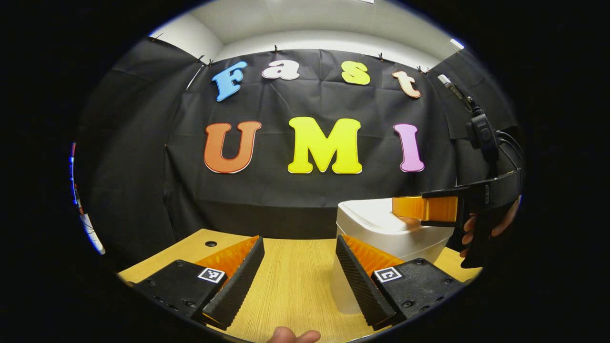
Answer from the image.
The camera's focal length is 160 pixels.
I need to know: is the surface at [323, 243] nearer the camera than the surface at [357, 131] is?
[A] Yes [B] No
A
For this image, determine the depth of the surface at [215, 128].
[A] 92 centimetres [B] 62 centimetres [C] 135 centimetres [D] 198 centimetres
B
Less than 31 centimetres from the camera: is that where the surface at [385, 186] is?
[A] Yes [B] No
B
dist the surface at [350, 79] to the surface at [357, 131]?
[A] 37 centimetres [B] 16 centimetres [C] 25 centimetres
A
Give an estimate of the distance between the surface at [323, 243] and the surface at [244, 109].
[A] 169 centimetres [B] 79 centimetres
B
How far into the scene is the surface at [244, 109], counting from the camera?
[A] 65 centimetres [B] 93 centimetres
A
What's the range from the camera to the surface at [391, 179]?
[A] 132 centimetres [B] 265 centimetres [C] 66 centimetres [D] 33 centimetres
C
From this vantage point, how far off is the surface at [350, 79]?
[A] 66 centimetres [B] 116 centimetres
A
